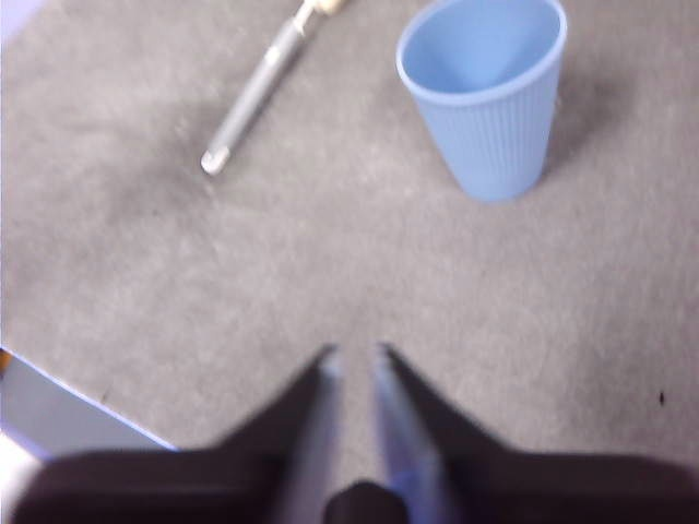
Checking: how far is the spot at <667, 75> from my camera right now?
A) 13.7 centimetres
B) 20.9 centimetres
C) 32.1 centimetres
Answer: C) 32.1 centimetres
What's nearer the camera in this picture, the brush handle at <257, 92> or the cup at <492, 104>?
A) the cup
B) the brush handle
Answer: A) the cup
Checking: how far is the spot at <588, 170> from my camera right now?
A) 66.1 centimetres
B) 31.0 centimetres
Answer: B) 31.0 centimetres
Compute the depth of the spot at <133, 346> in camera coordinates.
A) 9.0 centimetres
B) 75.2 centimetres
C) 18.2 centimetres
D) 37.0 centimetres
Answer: D) 37.0 centimetres
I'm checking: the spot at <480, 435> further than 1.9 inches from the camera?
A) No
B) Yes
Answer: B) Yes
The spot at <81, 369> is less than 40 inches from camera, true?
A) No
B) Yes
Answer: B) Yes
